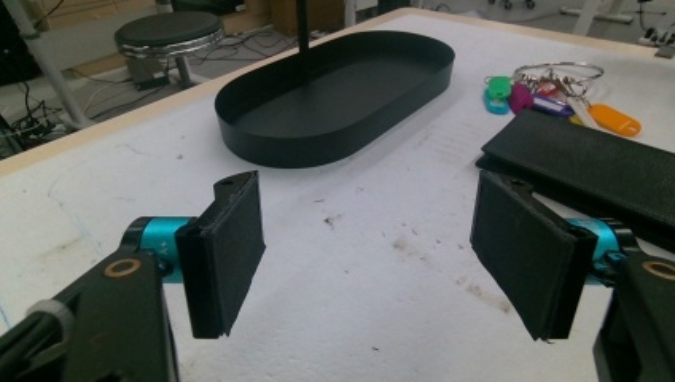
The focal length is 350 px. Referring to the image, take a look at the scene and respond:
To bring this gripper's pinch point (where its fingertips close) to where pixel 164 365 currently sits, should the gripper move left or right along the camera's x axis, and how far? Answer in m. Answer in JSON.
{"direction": "left", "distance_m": 0.033}

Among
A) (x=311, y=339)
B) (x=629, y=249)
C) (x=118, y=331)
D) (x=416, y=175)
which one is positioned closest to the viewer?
(x=118, y=331)

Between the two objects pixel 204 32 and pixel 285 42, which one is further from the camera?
pixel 285 42

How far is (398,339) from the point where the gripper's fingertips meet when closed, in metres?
0.095

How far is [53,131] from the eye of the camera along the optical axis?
5.025 feet

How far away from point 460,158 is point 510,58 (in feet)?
0.835

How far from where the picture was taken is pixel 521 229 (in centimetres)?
8.5

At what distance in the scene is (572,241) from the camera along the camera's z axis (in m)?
0.068

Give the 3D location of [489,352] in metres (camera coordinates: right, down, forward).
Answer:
(0.075, 0.080, 0.169)

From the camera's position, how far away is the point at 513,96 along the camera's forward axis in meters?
0.352

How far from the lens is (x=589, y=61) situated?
0.443 m

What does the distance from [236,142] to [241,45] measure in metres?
2.377

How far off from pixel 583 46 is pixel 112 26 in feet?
5.457

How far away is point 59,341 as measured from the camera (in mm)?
59

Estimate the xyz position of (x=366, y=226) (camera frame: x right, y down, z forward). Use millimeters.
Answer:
(20, 24, 235)

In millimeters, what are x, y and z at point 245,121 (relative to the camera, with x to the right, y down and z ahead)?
(-91, -69, 343)

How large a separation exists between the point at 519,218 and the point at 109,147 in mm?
355

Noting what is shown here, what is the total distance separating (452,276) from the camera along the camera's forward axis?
0.203 meters

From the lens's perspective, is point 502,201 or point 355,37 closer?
point 502,201

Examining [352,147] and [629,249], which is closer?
[629,249]

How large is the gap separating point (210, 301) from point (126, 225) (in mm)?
204

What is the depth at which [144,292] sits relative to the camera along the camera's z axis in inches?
2.42

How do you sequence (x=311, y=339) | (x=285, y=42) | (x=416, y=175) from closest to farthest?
(x=311, y=339) → (x=416, y=175) → (x=285, y=42)

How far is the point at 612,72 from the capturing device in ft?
1.363

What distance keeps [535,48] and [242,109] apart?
1.347 ft

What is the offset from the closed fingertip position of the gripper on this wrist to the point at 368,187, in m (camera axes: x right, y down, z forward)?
(0.014, -0.011, 0.153)

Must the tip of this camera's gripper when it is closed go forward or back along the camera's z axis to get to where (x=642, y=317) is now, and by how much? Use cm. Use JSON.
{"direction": "back", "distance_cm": 5.6}
